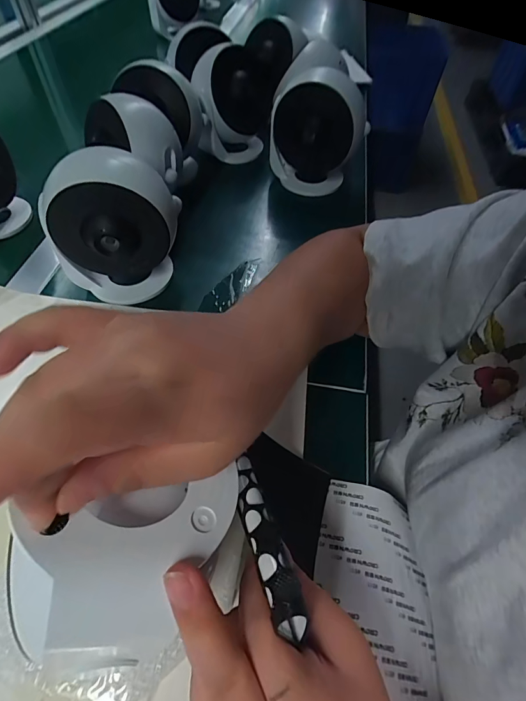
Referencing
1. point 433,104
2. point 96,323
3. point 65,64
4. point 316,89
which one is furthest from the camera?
point 433,104

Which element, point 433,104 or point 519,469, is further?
point 433,104

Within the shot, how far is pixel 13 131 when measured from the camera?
116.3 centimetres

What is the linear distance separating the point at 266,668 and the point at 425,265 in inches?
9.18

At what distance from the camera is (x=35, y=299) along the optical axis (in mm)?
379

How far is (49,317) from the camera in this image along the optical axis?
141 mm

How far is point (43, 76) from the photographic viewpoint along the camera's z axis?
3.437 feet

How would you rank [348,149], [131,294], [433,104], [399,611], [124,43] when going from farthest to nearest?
[433,104], [124,43], [348,149], [131,294], [399,611]

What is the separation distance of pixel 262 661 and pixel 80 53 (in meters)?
1.52

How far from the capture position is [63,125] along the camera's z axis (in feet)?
3.79

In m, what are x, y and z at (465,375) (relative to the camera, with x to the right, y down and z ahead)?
(0.143, 0.018, 0.261)

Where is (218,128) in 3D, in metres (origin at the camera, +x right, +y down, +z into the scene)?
(-0.063, -0.314, 0.522)

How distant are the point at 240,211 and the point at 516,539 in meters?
0.45

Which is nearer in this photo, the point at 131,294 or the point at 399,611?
the point at 399,611

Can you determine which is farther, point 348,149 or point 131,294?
point 348,149

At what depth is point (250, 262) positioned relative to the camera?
43.5cm

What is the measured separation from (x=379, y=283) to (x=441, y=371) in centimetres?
7.9

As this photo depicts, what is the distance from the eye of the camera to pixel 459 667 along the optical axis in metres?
0.21

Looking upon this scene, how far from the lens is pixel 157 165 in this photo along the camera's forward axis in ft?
1.32

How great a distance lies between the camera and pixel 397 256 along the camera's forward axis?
26.0 cm

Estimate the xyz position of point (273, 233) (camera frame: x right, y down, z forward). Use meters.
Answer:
(0.013, -0.146, 0.464)

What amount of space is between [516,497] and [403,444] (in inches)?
4.70

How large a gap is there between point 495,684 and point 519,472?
0.352 ft
